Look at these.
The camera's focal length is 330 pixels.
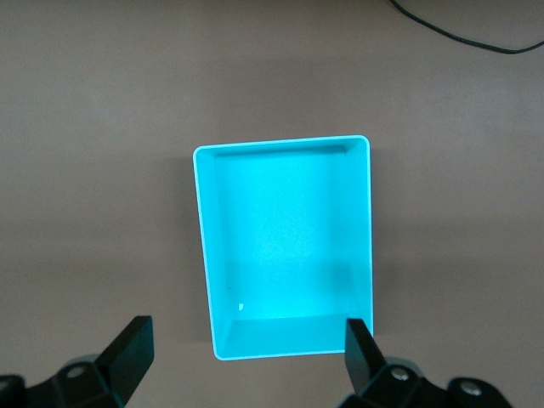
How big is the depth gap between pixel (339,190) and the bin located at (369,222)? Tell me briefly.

That's about 9.0 centimetres.

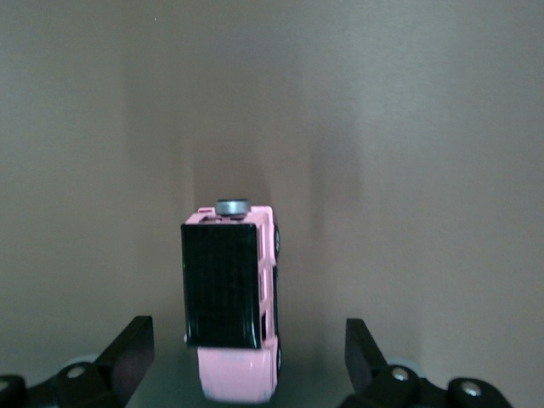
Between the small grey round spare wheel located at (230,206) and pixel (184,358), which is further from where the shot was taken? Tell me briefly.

Pixel (184,358) is more distant.

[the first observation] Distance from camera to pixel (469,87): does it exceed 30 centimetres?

yes

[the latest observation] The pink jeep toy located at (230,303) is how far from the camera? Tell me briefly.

I'd say 16.7 centimetres.

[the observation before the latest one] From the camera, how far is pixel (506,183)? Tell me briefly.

Approximately 55.6 centimetres.

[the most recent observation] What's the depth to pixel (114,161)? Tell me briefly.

I'd say 23.7 centimetres.

